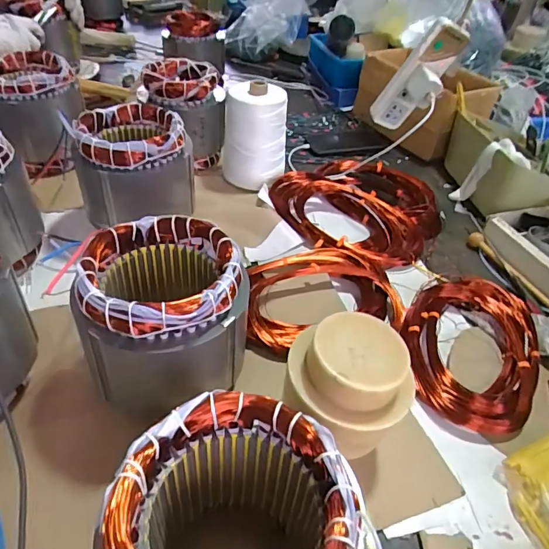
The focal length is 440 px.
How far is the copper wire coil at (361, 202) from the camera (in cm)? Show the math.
Endpoints: (269, 187), (441, 225)
Actual size ≈ 29.5 cm
Apparent size = √((441 − 269)² + (225 − 187)²) = 176 px
Depth = focal length × actual size / apparent size = 440 × 29.5 / 176 = 73.8 cm
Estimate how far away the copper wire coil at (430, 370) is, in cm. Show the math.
Endpoints: (473, 277), (474, 432)
Actual size ≈ 18.7 cm
Apparent size = √((474 − 473)² + (432 − 277)²) = 155 px
Depth = focal length × actual size / apparent size = 440 × 18.7 / 155 = 53.1 cm
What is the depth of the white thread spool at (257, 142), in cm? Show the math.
Endpoints: (255, 80), (252, 191)
Actual size ≈ 19.2 cm
Apparent size = √((255 − 252)² + (191 − 80)²) = 111 px
Depth = focal length × actual size / apparent size = 440 × 19.2 / 111 = 76.1 cm
